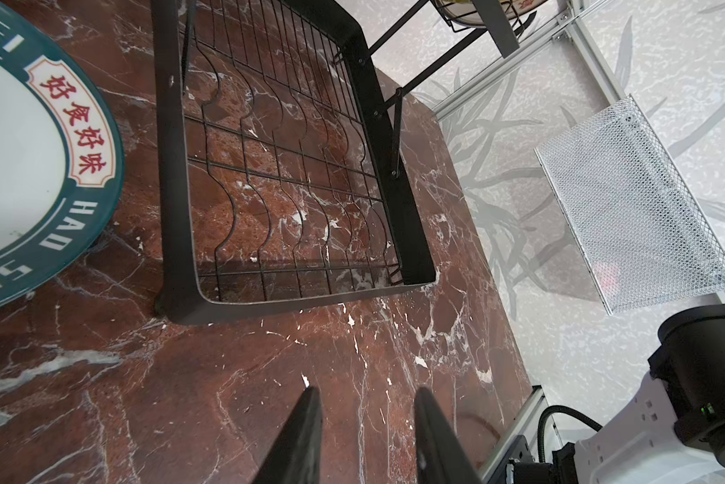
Please estimate the fingertips' distance from the plate at (32, 163).
(a) 24.3 centimeters
(b) 46.2 centimeters
Answer: a
